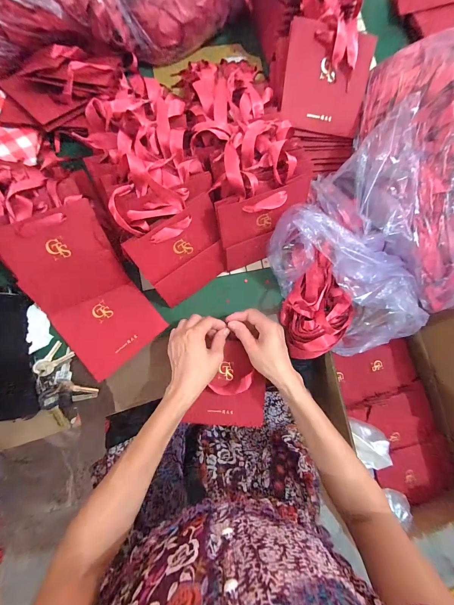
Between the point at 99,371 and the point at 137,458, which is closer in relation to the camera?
the point at 137,458

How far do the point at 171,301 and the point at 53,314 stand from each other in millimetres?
187

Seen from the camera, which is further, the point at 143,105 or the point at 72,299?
the point at 72,299

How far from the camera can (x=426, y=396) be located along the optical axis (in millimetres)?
776

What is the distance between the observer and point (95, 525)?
29.9 cm

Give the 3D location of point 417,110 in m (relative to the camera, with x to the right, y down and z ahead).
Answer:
(0.264, -0.267, 0.371)

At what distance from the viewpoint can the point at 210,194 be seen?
1.276 ft

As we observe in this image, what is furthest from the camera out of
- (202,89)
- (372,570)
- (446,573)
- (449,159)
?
(446,573)

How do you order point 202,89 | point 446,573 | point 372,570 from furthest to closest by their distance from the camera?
point 446,573 > point 202,89 > point 372,570

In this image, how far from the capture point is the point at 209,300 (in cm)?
47.4

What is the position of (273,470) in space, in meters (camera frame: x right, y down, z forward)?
(0.077, 0.281, 0.446)

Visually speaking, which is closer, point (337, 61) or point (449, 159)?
point (449, 159)

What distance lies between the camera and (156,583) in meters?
0.242

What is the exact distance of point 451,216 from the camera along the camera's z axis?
1.206ft

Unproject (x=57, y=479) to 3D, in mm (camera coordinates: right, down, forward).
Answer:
(-544, 569, 857)

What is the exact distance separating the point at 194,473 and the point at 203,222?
392 mm

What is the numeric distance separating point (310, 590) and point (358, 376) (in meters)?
0.636

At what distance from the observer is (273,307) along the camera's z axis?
1.543 ft

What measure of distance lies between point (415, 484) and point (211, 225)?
83.9cm

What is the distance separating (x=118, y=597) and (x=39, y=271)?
0.402m

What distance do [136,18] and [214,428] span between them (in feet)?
2.367

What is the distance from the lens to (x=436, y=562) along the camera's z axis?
910 mm

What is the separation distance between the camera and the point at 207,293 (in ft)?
1.547
